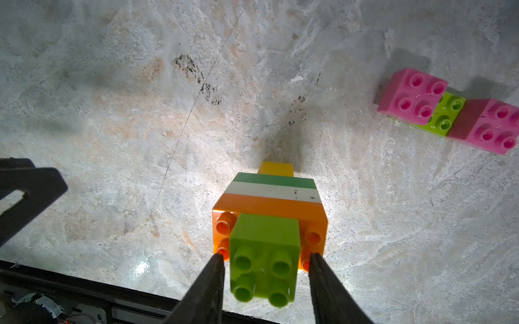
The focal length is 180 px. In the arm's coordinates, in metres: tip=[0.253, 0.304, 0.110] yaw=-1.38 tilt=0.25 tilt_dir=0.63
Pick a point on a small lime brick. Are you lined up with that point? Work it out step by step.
Small lime brick: at (263, 249)
Where the gripper would land: (265, 263)
Gap right in the image ~ 0.001 m
Gap up in the image ~ 0.017 m
Image right, in the arm's axes = (cos(yaw), sin(yaw)) = (cos(-1.38), sin(-1.38)) = (0.190, -0.982)
Image up, in the arm's axes = (-sin(yaw), cos(yaw)) = (0.982, 0.190)
Move = gap right * image right + gap up * image up = 0.001 * (0.190, -0.982) + 0.017 * (0.982, 0.190) = (0.017, 0.002) m
New position = tip + move = (0.253, 0.304) + (0.017, 0.002) = (0.270, 0.306) m
Distance to move = sqrt(0.017**2 + 0.002**2) = 0.017 m
Lined up (within 0.02 m)? 0.017 < 0.02, so yes
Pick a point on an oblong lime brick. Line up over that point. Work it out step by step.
Oblong lime brick: at (446, 112)
Where the gripper would land: (265, 263)
Gap right in the image ~ 0.146 m
Gap up in the image ~ 0.073 m
Image right, in the arm's axes = (cos(yaw), sin(yaw)) = (cos(-1.38), sin(-1.38)) = (0.190, -0.982)
Image up, in the arm's axes = (-sin(yaw), cos(yaw)) = (0.982, 0.190)
Move = gap right * image right + gap up * image up = 0.146 * (0.190, -0.982) + 0.073 * (0.982, 0.190) = (0.099, -0.130) m
New position = tip + move = (0.253, 0.304) + (0.099, -0.130) = (0.352, 0.174) m
Distance to move = sqrt(0.099**2 + (-0.130)**2) = 0.163 m
Already lined up (within 0.02 m)? 0.163 >= 0.02, so no
